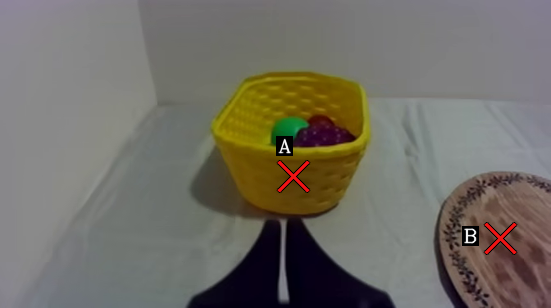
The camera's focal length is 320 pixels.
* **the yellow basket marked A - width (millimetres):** 173
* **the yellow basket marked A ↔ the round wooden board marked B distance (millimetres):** 273
